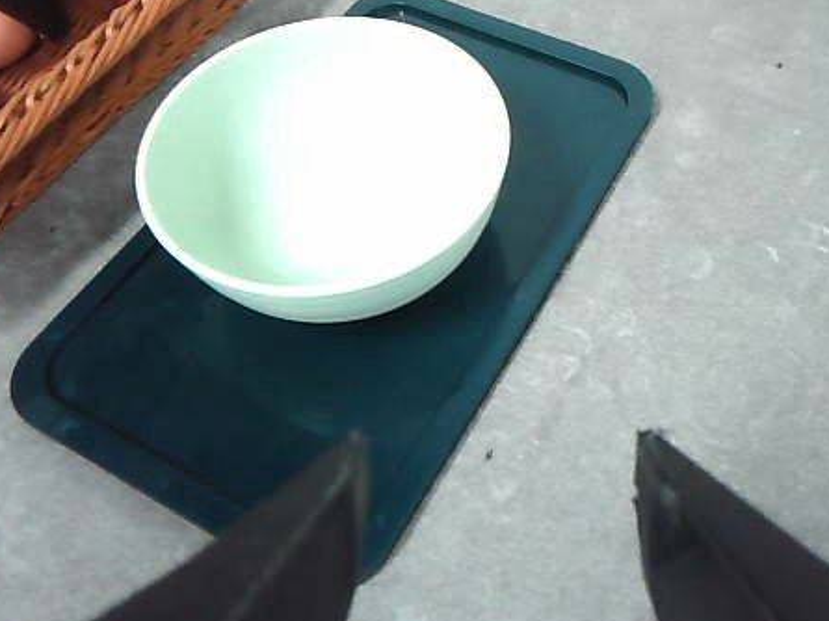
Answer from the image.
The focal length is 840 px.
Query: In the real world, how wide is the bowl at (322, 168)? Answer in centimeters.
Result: 13.2 cm.
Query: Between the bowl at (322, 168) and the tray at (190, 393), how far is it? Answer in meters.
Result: 0.106 m.
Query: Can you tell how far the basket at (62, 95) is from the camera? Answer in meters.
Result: 0.332 m.
